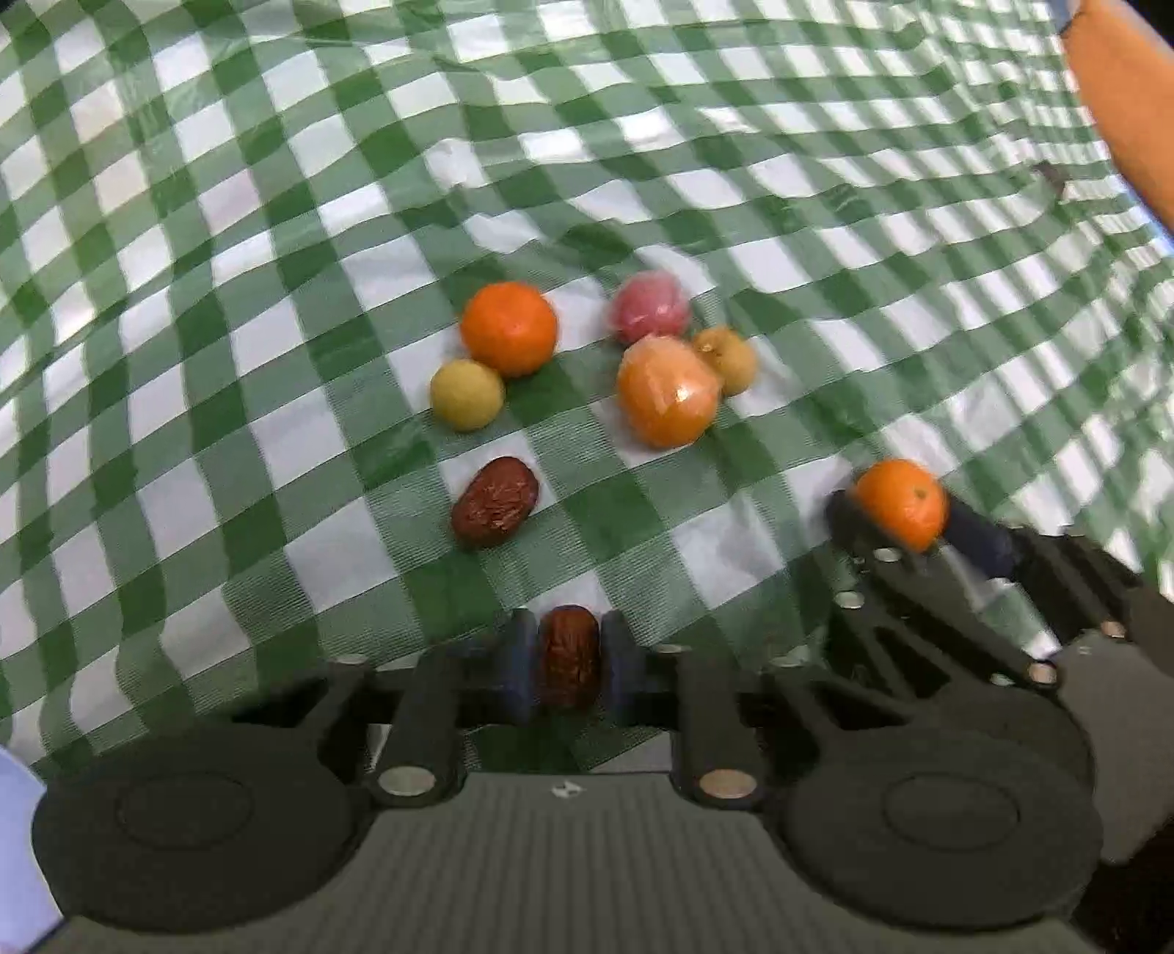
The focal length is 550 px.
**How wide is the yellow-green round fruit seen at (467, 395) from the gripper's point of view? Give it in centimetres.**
2.6 cm.

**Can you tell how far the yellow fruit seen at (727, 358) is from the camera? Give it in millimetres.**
192 mm.

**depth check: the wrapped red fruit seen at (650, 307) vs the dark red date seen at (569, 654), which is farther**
The wrapped red fruit.

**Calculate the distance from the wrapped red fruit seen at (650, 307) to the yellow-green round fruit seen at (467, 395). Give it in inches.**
3.1 in.

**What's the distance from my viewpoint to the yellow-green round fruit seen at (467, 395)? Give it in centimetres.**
18.1 cm.

